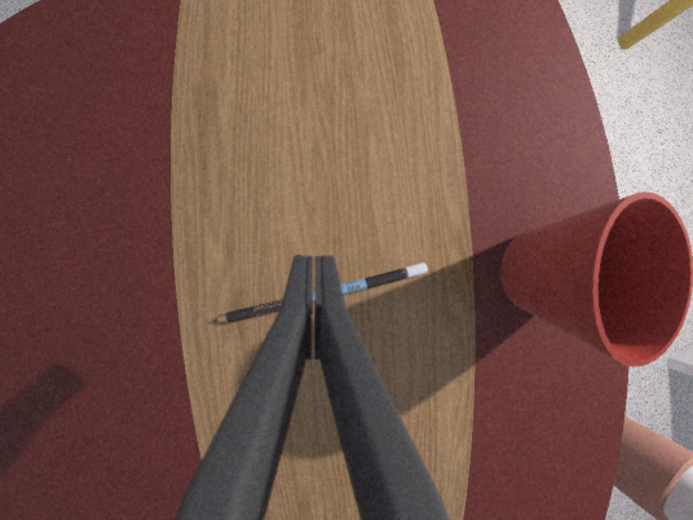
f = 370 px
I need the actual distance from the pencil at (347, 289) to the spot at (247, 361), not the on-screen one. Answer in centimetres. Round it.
8 cm.
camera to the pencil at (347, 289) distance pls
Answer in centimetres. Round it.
23 cm.
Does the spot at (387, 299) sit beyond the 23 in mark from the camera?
No.
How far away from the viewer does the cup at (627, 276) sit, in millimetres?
184 mm.
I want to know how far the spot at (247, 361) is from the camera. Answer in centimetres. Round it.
23 cm.
